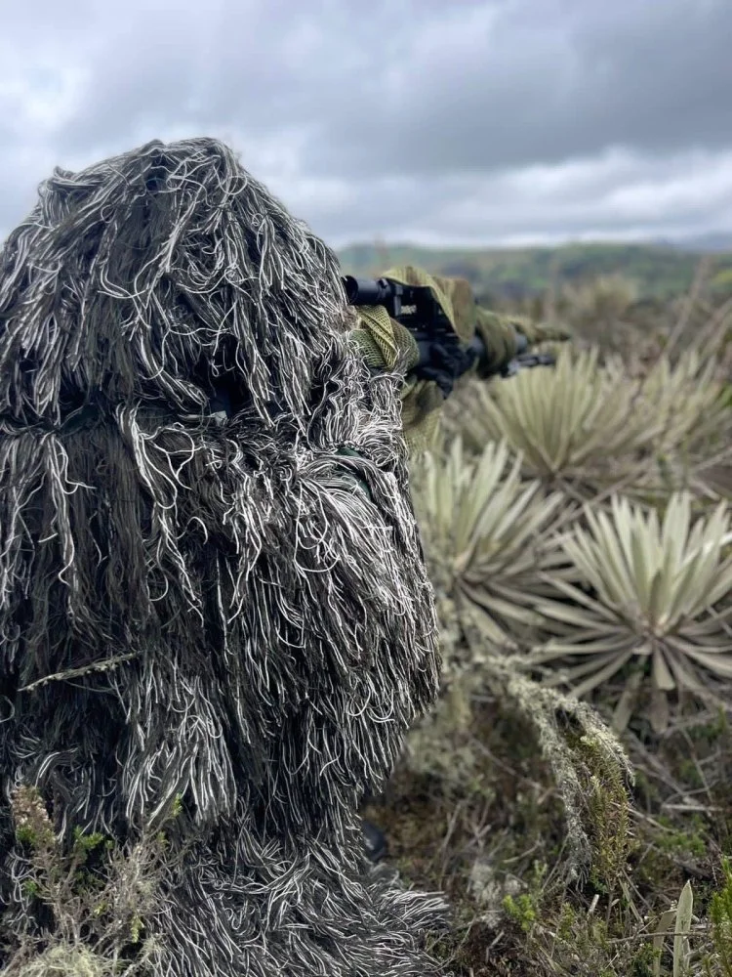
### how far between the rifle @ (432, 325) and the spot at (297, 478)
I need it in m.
About 0.53 meters.

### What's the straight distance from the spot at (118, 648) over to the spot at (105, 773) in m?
About 0.16 meters.

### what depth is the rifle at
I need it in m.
About 1.68 meters.

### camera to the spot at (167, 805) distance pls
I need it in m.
About 1.22 meters.

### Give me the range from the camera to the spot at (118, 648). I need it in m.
About 1.24 meters.

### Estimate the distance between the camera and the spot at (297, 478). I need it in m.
About 1.23 meters.

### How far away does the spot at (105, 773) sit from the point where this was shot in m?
About 1.29 meters.

